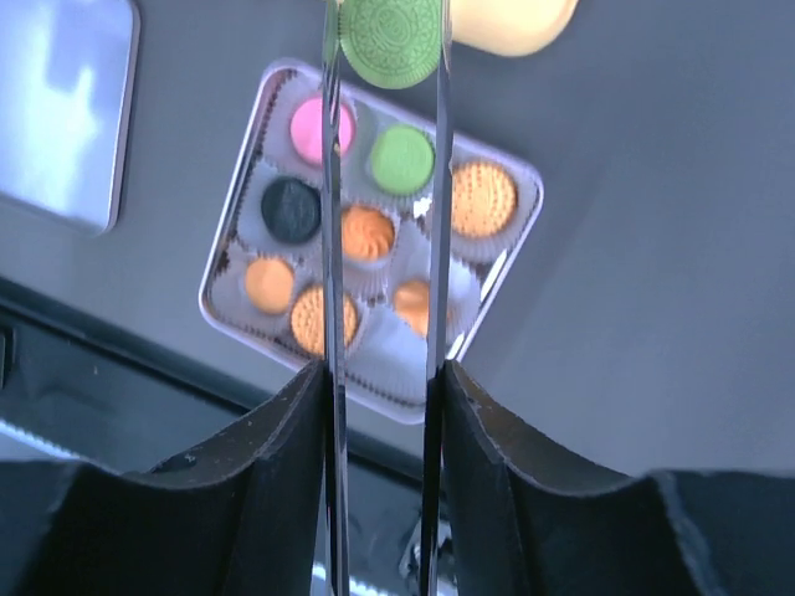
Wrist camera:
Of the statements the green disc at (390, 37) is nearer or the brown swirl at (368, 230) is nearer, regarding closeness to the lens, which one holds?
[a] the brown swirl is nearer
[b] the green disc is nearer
[b]
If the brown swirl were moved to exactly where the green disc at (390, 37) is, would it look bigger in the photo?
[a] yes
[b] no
[a]
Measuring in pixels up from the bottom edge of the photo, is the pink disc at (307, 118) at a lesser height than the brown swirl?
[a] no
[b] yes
[a]
